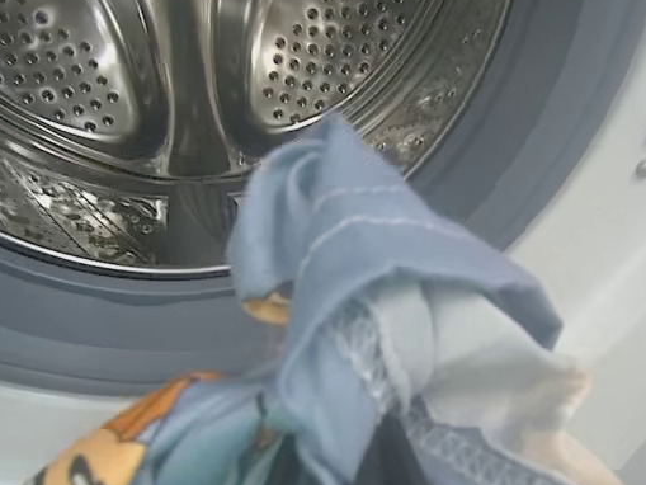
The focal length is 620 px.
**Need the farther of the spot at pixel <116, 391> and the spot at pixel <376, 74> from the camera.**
the spot at pixel <376, 74>

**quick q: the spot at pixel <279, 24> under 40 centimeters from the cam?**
nope

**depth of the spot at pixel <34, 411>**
about 27.6 centimeters

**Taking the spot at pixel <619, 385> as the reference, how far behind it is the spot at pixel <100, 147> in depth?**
about 28.3 centimeters

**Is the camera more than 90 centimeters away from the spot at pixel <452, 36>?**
nope

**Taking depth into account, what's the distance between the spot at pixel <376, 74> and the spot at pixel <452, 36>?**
about 8.0 centimeters

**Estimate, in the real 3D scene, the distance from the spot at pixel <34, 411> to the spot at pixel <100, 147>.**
about 36.6 centimeters

